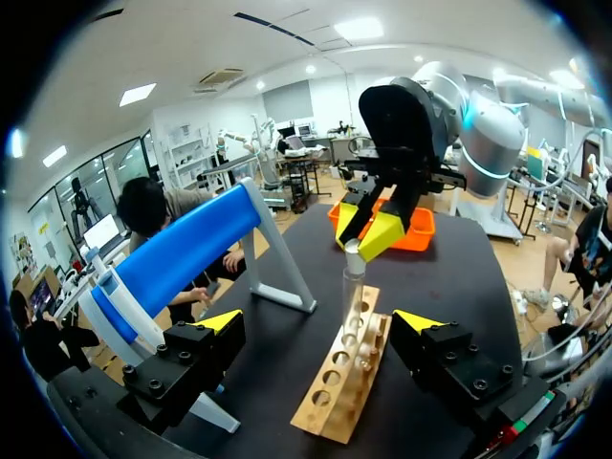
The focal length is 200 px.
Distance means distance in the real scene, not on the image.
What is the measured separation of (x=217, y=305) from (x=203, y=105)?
207.61 inches

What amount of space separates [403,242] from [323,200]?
2499 millimetres

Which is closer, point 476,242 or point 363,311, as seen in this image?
point 363,311

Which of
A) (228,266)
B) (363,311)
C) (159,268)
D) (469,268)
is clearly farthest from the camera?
(228,266)

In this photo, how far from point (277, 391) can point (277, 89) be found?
6596 millimetres

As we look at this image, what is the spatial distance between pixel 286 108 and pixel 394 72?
3.236 metres

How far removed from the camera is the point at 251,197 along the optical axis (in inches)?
11.53

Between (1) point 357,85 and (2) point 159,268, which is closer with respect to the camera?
(2) point 159,268

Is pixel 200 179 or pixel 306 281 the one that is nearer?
pixel 306 281

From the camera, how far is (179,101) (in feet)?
9.859

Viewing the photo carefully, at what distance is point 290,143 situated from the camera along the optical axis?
2.400 m

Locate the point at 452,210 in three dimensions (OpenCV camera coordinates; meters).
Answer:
(1.294, -0.265, 1.591)

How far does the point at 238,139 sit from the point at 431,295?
2.837 m

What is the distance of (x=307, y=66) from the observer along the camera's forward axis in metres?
3.184

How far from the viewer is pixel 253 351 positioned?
12.88 inches

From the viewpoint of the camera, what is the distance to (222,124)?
4266 mm

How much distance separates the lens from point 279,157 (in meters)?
2.712

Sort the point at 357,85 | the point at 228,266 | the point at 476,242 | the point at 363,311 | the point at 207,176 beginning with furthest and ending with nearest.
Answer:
the point at 357,85 → the point at 207,176 → the point at 228,266 → the point at 476,242 → the point at 363,311

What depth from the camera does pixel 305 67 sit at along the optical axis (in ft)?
10.656

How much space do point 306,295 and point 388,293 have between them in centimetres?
17.6

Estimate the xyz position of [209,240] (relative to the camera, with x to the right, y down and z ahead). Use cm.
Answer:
(-13.5, 0.2, 23.4)

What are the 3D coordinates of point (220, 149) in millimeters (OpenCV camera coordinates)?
(-1381, -1296, 2514)

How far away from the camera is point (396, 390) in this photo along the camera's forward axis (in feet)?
0.752
